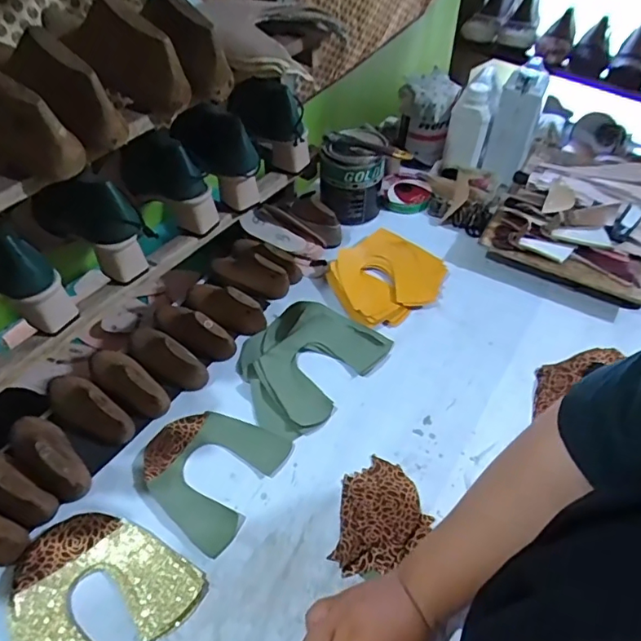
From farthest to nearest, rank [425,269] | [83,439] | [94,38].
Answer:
[425,269] > [83,439] > [94,38]

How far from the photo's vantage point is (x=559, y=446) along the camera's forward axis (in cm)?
40.2

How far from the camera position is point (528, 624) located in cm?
28.7

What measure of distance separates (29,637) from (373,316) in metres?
0.53

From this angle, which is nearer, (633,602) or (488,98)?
(633,602)

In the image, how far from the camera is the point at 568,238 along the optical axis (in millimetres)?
808

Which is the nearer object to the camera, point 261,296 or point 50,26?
point 50,26

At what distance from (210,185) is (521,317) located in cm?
50.8

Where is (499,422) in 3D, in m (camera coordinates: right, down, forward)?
(0.232, 0.131, 0.675)

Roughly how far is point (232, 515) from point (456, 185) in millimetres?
689

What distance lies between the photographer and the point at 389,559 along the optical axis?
0.55 meters

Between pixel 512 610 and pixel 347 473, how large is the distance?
0.32 metres

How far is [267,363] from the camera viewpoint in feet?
2.33

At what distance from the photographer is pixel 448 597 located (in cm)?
45.4

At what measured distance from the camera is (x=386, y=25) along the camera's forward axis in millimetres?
1491

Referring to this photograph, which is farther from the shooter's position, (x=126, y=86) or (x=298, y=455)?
(x=298, y=455)

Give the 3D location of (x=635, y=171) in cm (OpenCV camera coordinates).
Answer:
(58.6, -27.7, 96.9)

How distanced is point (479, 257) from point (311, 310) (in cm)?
34.5

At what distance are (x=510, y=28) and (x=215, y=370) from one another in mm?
976

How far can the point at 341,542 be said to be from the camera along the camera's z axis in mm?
567

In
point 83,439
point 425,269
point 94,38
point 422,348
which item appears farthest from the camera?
point 425,269

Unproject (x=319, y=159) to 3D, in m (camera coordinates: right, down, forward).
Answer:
(-0.002, -0.274, 0.887)

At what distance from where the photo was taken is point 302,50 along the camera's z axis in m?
0.74
